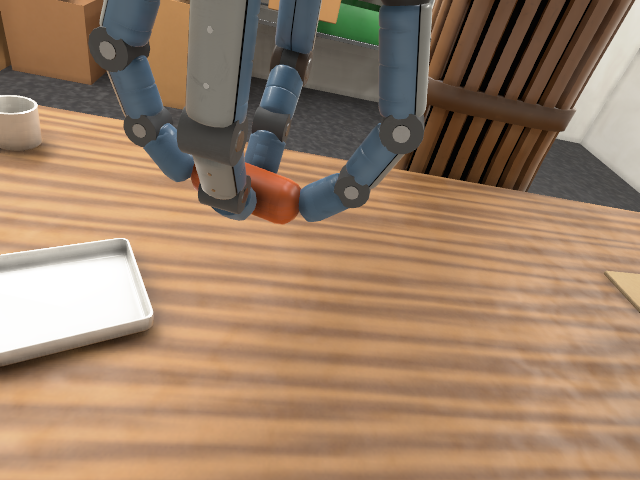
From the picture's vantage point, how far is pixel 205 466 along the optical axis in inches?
14.48

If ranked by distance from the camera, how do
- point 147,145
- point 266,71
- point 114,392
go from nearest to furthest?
point 147,145 → point 114,392 → point 266,71

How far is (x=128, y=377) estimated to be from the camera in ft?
1.365

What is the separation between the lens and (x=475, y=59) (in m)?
0.875

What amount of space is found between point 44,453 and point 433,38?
36.38 inches

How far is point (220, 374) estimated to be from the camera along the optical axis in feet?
1.444

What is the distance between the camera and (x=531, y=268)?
0.724 meters

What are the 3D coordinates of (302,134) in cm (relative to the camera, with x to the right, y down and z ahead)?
(-12.6, -76.0, 309.7)

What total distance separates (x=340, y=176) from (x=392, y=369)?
0.327m

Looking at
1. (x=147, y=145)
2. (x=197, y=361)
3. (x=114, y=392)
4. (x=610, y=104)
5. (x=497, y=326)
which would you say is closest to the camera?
(x=147, y=145)

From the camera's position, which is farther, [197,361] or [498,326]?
[498,326]

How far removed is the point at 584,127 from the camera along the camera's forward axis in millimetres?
4304

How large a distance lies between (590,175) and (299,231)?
3.916m

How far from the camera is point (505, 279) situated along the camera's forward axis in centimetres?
68.3

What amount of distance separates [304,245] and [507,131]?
0.592 m

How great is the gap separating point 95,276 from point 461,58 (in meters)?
0.766

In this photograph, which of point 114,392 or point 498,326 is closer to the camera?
point 114,392

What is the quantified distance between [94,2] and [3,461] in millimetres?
3291

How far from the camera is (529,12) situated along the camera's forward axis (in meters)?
0.804

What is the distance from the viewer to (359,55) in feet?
12.408

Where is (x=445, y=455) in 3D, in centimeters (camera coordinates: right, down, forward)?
(12.4, 21.2, 42.3)

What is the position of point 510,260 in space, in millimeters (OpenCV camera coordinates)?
(323, 35, 730)

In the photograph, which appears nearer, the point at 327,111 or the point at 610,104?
the point at 327,111
